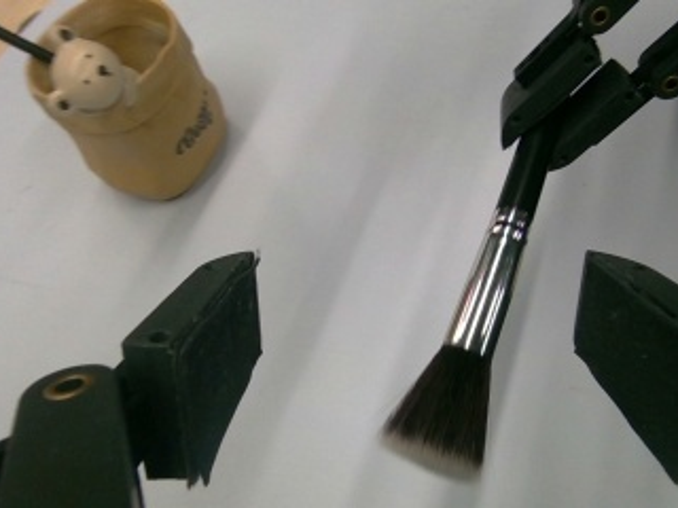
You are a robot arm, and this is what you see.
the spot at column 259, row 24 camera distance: 33 centimetres.
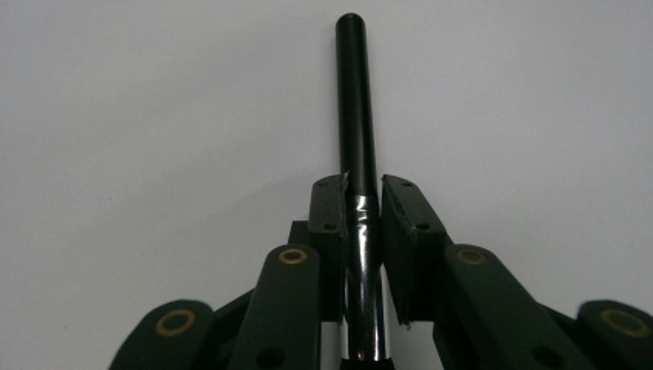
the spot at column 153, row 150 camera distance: 12 centimetres.
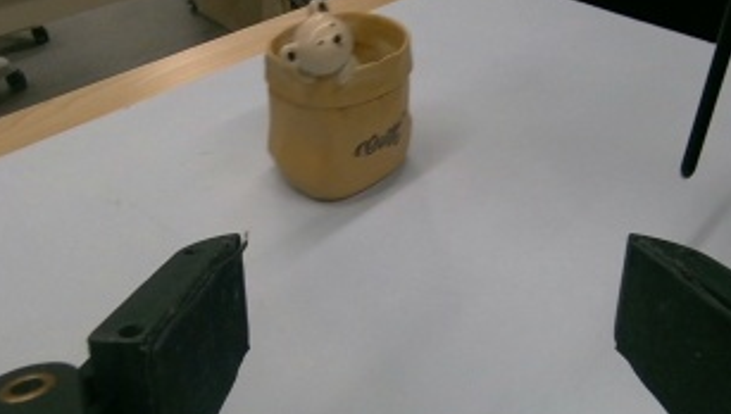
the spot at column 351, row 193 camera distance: 29 centimetres.
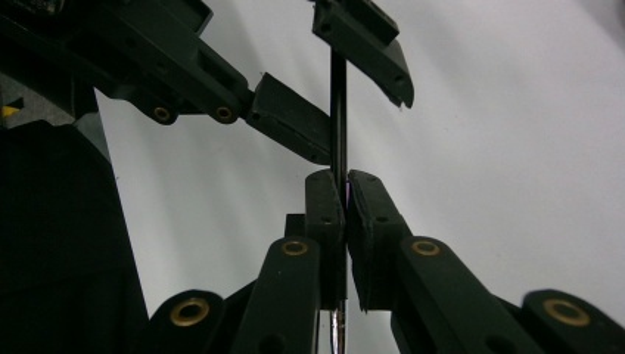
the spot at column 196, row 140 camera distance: 20 centimetres.
